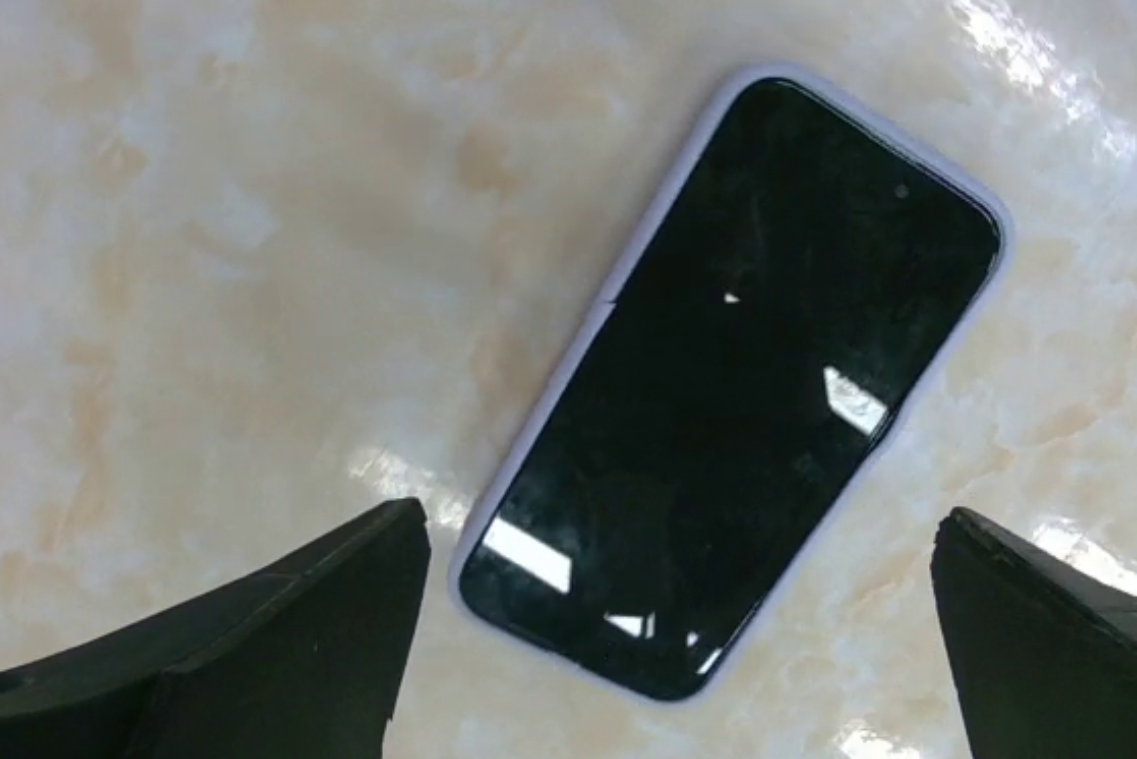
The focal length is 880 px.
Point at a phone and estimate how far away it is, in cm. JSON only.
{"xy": [804, 269], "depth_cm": 19.6}
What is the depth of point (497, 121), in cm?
19.1
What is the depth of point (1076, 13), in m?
0.190
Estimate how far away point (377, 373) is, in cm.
20.8
